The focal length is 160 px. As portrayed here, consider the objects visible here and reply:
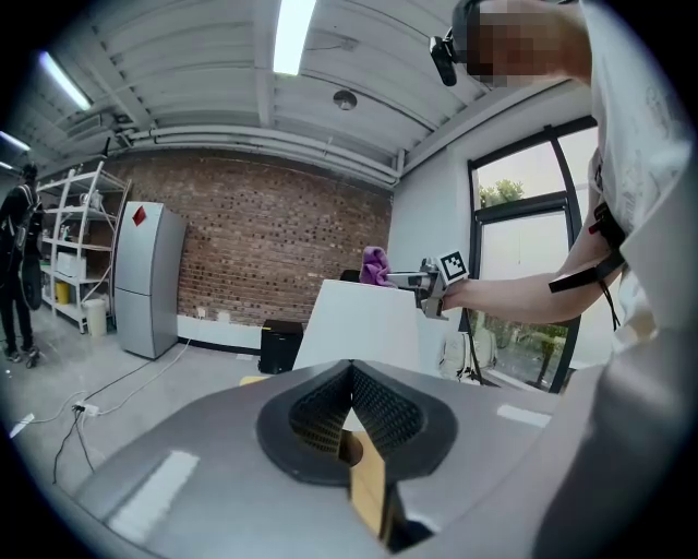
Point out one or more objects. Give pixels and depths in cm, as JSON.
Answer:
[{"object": "brick wall", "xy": [283, 236], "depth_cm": 185.7}]

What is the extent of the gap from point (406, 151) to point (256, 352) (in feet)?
10.597

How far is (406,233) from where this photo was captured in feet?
6.498

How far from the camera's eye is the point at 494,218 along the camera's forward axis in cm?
113.8

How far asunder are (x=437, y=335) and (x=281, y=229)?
200.1 cm

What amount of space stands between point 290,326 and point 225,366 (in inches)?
33.16

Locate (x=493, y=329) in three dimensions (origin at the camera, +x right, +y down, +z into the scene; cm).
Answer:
(131.1, 45.7, 116.9)

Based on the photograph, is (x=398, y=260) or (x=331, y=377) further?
(x=398, y=260)

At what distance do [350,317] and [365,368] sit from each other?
4.48 inches

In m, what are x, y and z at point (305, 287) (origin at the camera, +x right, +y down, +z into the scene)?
(-0.519, 0.111, 1.983)

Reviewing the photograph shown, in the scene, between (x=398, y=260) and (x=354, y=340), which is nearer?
(x=354, y=340)

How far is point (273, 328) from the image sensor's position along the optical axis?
1551 millimetres

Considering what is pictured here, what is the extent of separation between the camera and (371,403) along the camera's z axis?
78mm

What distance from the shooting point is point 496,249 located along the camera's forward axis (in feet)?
3.718

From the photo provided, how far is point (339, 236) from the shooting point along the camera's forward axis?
2089mm

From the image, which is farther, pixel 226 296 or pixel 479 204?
pixel 226 296

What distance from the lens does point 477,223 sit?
50.79 inches

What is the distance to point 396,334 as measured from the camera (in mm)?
198
